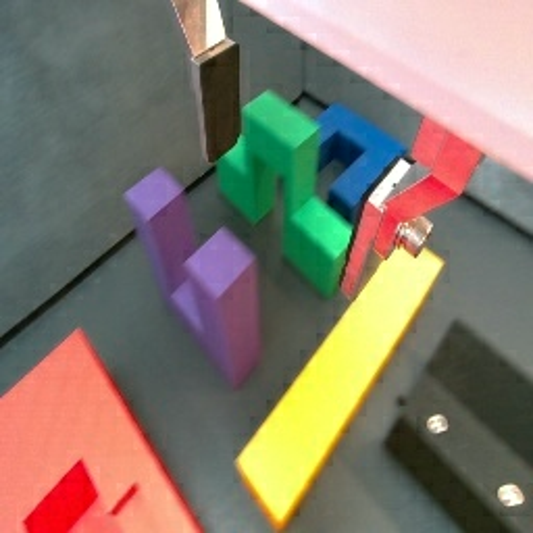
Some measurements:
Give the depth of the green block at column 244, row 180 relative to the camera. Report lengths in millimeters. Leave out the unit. 320
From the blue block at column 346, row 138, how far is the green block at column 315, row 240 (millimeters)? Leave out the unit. 140
